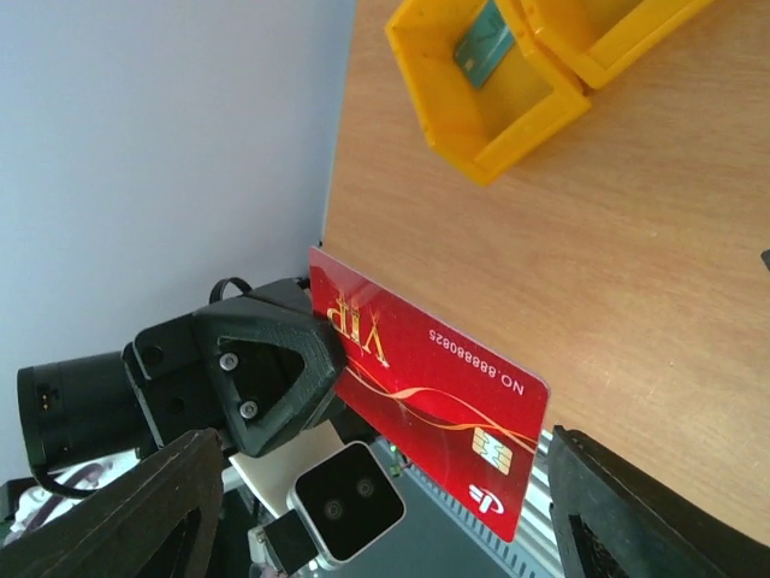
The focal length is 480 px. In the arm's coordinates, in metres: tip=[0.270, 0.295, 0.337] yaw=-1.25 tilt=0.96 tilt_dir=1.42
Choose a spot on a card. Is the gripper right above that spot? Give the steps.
Card: pixel (458, 408)
Where the gripper would land: (469, 425)
Offset right in the image ≈ -0.003 m
Offset up in the image ≈ 0.003 m
Image right, in the arm's axes = (cos(yaw), sin(yaw)) = (cos(-1.25), sin(-1.25)) = (0.315, -0.949)
Image up, in the arm's axes = (-sin(yaw), cos(yaw)) = (0.949, 0.315)
Move = offset right · image right + offset up · image up = -0.003 · (0.315, -0.949) + 0.003 · (0.949, 0.315) = (0.002, 0.004) m
Target = tip + move = (0.270, 0.295) + (0.002, 0.004) = (0.272, 0.299) m
Distance to move = √(0.002² + 0.004²) = 0.004 m
Lined up (within 0.02 m)? 0.004 < 0.02, so yes
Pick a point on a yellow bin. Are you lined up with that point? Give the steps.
Yellow bin: pixel (483, 129)
Where the gripper would land: (469, 425)
Offset right in the image ≈ -0.241 m (measured in the arm's xy plane; from this camera angle, the point appears right of the landing spot)
Offset up in the image ≈ 0.160 m
Image right, in the arm's axes = (cos(yaw), sin(yaw)) = (cos(-1.25), sin(-1.25)) = (0.315, -0.949)
Image up, in the arm's axes = (-sin(yaw), cos(yaw)) = (0.949, 0.315)
Move = offset right · image right + offset up · image up = -0.241 · (0.315, -0.949) + 0.160 · (0.949, 0.315) = (0.076, 0.279) m
Target = tip + move = (0.270, 0.295) + (0.076, 0.279) = (0.346, 0.574) m
Distance to move = √(0.076² + 0.279²) = 0.289 m
Lined up (within 0.02 m)? 0.289 ≥ 0.02, so no
